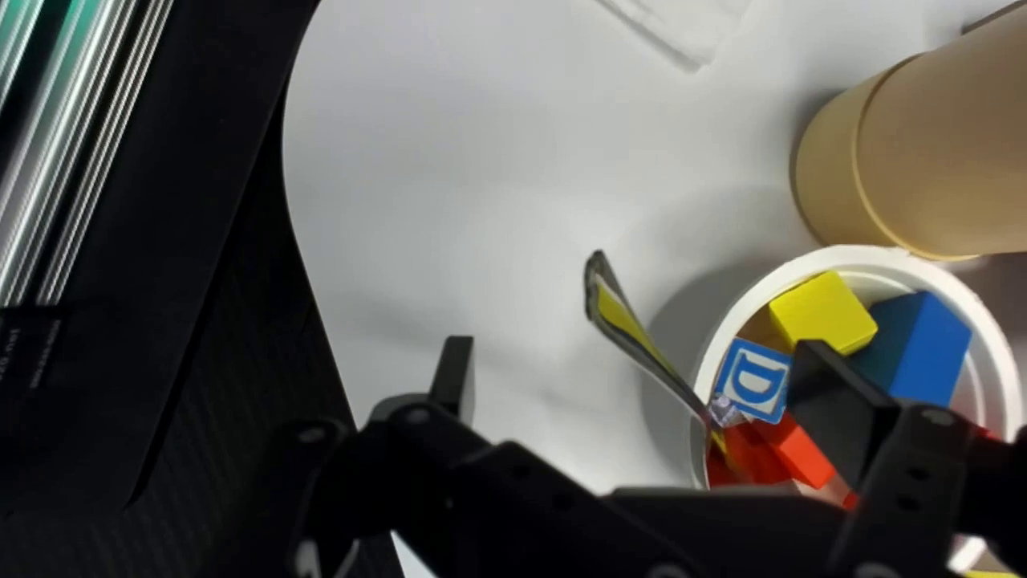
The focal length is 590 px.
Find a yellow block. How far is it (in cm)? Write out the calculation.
Location: (818, 311)
Opposite edges: (798, 286), (846, 354)
Apparent size = sqrt((846 - 798)^2 + (354 - 286)^2) = 83 px
Actual size ≈ 3.3 cm
Distance = focal length * actual size / apparent size = 590 * 3.3 / 83 = 23.5 cm
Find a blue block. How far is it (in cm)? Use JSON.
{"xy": [911, 358], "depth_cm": 23.7}
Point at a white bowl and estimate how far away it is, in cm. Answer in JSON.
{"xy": [882, 271], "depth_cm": 25.1}
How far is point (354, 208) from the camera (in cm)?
27.4
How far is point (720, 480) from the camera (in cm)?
28.4
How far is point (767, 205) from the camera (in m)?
0.304
